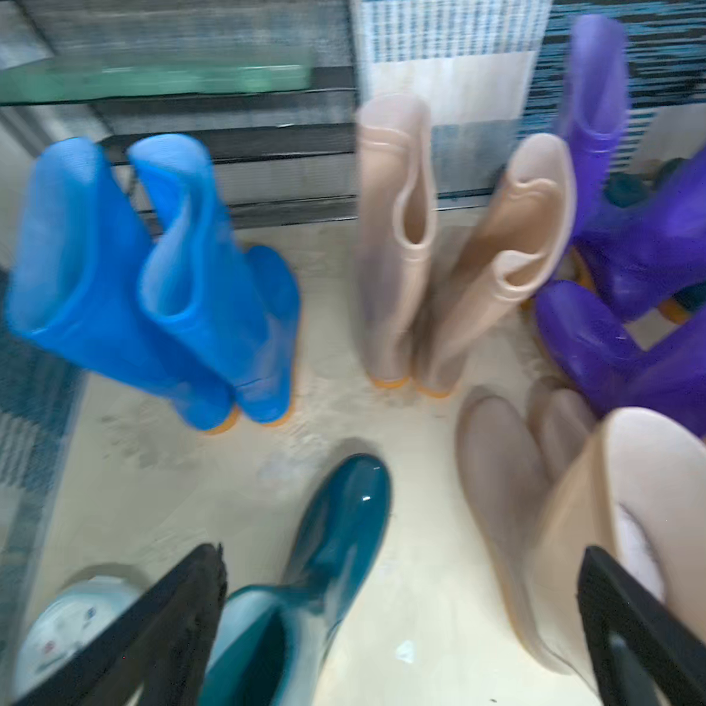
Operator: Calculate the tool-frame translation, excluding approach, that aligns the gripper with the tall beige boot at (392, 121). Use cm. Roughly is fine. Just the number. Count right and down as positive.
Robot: [-1, -9]
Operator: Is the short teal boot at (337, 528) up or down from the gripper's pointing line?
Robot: down
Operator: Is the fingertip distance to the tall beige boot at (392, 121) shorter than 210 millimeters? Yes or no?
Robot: No
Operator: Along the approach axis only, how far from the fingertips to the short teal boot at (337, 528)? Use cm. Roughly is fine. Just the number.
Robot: 20
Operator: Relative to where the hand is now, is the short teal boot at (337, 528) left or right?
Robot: left
